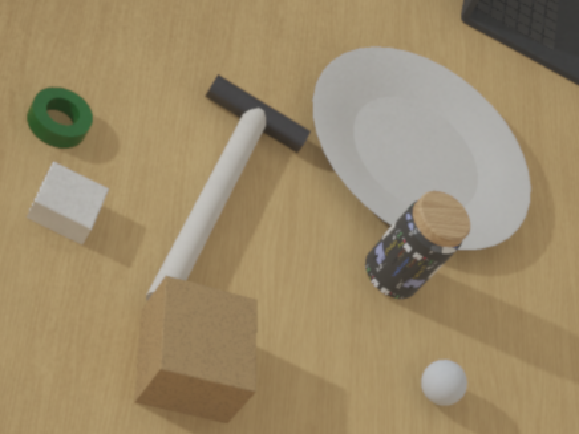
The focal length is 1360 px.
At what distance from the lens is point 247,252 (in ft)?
4.207

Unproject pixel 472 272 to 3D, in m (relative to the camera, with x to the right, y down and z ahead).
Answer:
(0.189, 0.058, 1.404)

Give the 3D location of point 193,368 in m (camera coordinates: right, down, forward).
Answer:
(-0.078, 0.123, 1.104)

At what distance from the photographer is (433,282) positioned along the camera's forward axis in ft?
4.498

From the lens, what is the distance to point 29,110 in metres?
1.249

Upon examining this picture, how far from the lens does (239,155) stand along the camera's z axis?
4.311ft

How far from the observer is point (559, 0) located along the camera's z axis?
1.748 m

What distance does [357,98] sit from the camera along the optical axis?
1.469m

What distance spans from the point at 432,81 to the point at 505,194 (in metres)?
0.158

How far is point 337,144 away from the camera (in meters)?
1.405

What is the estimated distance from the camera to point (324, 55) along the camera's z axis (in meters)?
1.497

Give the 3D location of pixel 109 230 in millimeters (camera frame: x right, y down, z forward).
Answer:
(-162, 12, 1224)

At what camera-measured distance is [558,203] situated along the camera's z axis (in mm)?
1531
